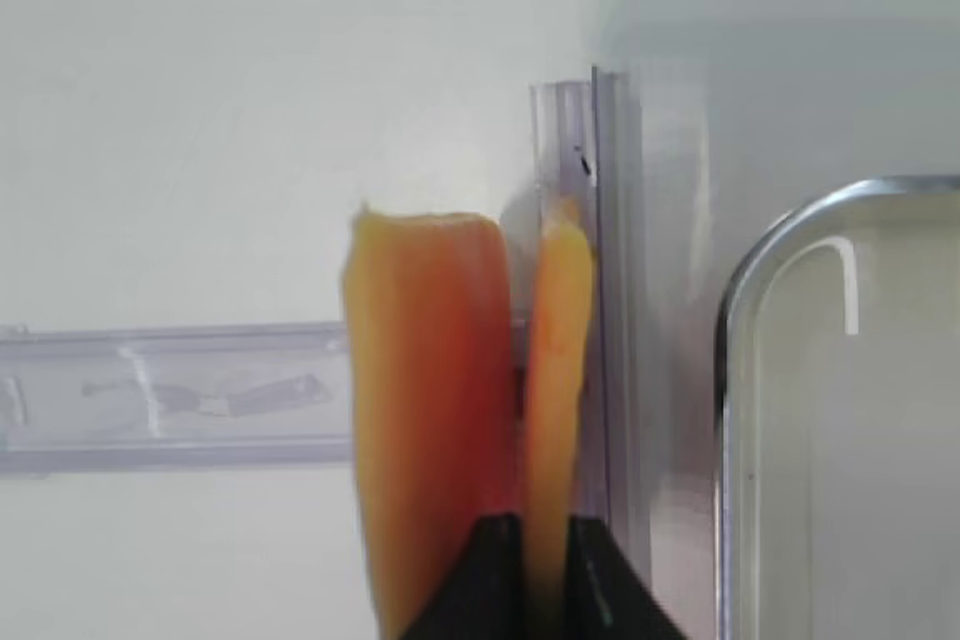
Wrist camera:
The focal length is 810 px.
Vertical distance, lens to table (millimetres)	180
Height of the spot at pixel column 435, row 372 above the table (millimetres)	79
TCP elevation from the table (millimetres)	70
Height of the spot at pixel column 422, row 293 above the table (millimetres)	81
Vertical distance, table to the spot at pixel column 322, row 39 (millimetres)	0
